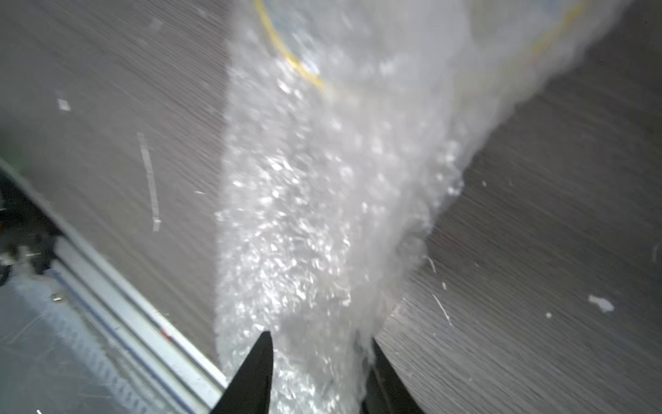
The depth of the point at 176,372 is 21.7 centimetres.
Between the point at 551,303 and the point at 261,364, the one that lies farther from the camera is the point at 551,303.
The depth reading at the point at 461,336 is 13.8 centimetres.
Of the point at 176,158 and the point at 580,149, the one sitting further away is the point at 176,158.
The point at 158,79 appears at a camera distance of 17.5 centimetres.
